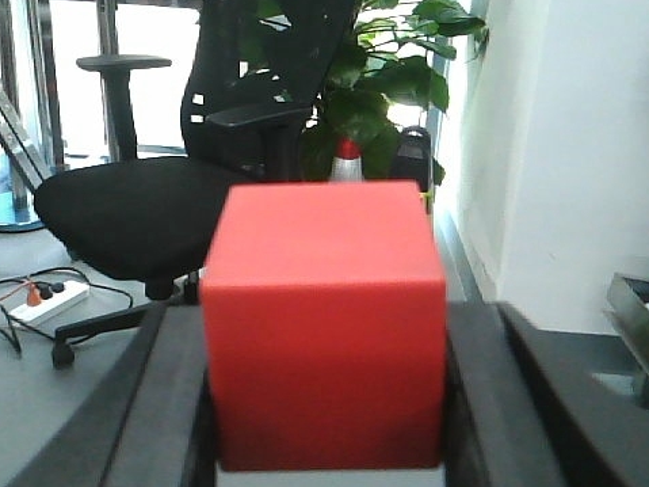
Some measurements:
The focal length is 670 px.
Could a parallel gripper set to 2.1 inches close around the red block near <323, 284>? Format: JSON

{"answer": true}

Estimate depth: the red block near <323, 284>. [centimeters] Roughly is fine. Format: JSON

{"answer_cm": 9}

